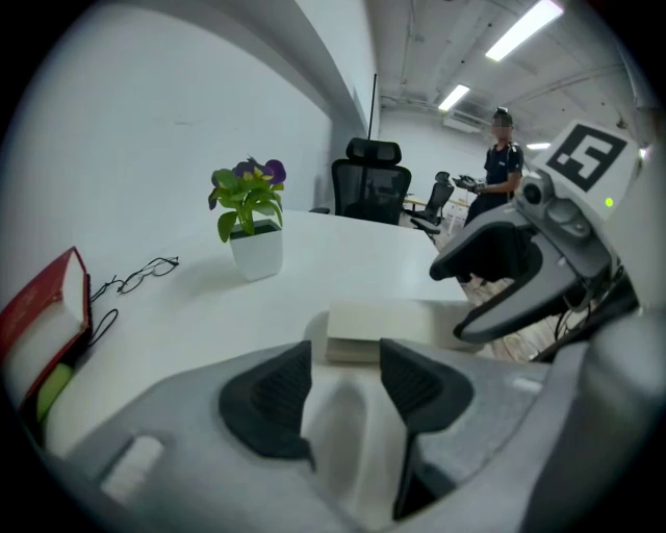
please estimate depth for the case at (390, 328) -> 0.122 m
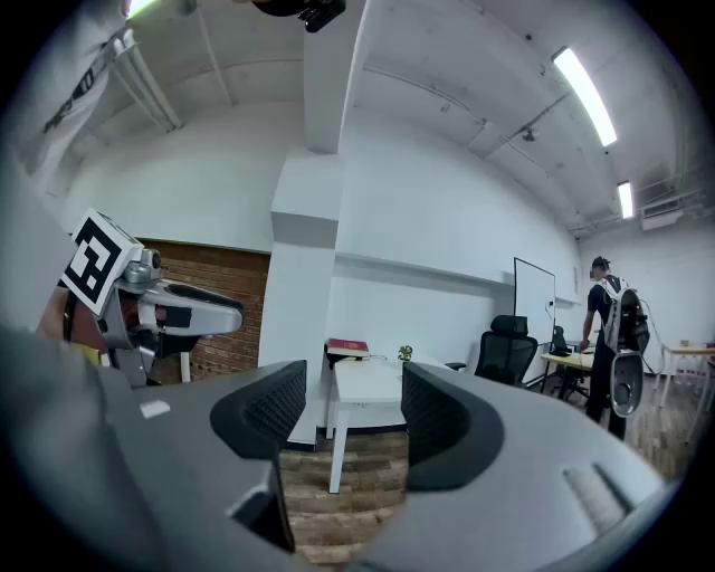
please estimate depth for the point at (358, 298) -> 1.247 m
